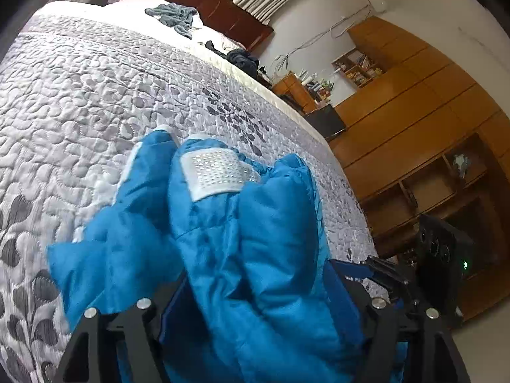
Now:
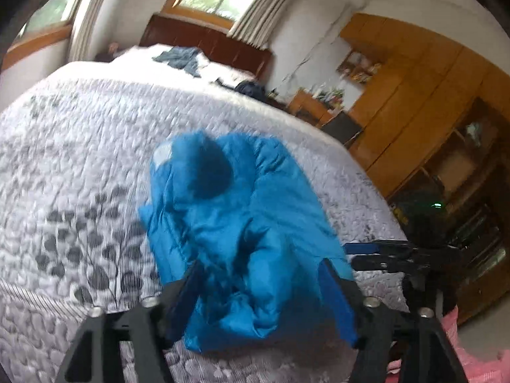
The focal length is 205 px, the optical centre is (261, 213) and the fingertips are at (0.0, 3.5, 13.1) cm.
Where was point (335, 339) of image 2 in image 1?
out of view
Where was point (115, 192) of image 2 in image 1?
[13, 215]
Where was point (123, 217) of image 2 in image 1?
[23, 262]
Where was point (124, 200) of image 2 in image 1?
[23, 229]
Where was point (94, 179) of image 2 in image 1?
out of view
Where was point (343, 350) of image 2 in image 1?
out of view
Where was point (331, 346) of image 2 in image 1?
out of view
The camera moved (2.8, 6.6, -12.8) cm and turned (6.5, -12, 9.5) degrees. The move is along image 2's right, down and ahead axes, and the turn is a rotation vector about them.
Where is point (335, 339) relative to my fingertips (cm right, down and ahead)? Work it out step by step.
Match in image 1: out of view, so can't triangulate
Depth by eye ≈ 25.5 cm
Right of the camera ≈ 11.4 cm
Down from the camera ≈ 19.3 cm
From the fingertips = (right, down, depth) - fingertips = (11.4, 19.3, 25.5) - (0.0, 3.5, 13.1) = (11.4, 15.8, 12.4) cm
Is that point where the fingertips would close? no
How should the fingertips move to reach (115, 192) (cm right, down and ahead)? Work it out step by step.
Match in image 1: (13, 215)
Lens distortion: too large to triangulate
Depth by eye ≈ 22.7 cm
Right of the camera ≈ -20.0 cm
Down from the camera ≈ -2.8 cm
From the fingertips = (right, down, depth) - fingertips = (-20.0, -2.8, 22.7) - (0.0, 3.5, 13.1) = (-20.0, -6.3, 9.6) cm
Is that point where the fingertips would close? no
